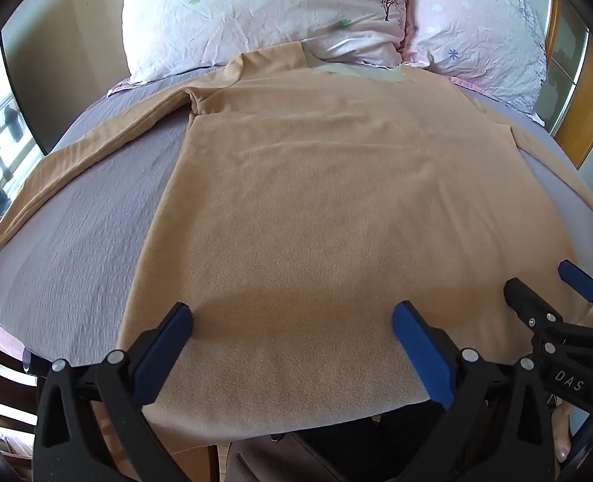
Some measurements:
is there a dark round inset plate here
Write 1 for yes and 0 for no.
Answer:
0
Estimate how far from the lens the spot at pixel (141,73) is. Answer in millimeters. Use a full sentence.
Answer:
In camera coordinates, the spot at pixel (141,73) has a depth of 293 millimetres.
